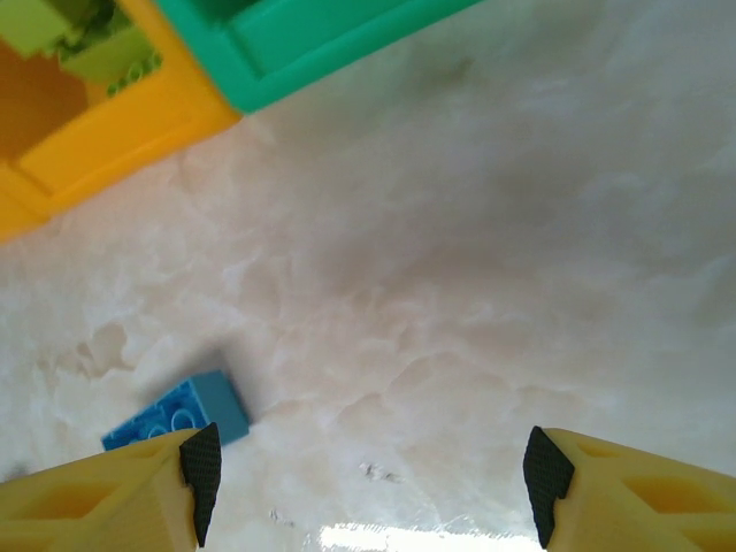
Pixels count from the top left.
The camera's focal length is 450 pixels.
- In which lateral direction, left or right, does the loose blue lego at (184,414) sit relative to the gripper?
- left
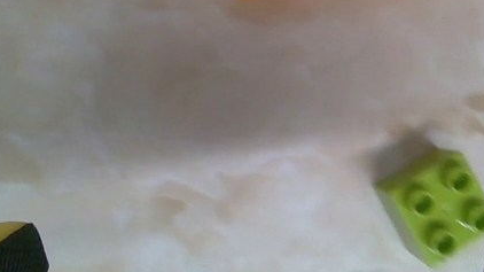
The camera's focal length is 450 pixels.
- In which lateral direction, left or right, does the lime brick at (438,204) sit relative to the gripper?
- right
